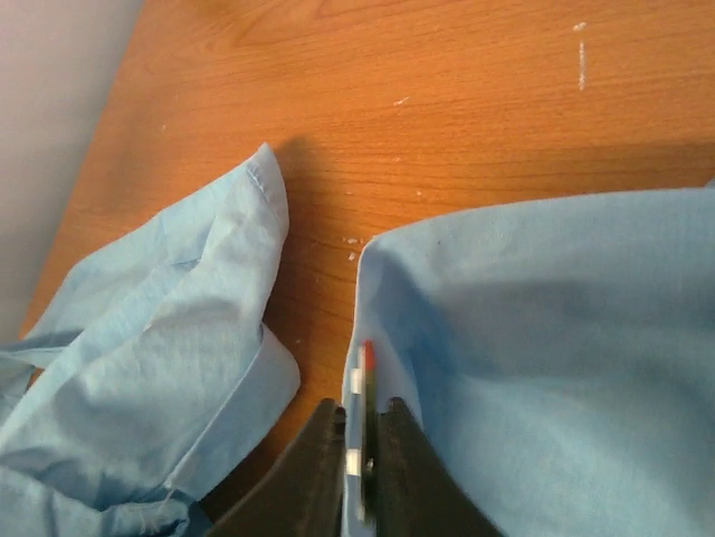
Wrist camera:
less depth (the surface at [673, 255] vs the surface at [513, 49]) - the surface at [673, 255]
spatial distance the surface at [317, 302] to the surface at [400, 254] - 123 millimetres
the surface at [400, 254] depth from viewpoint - 122 millimetres
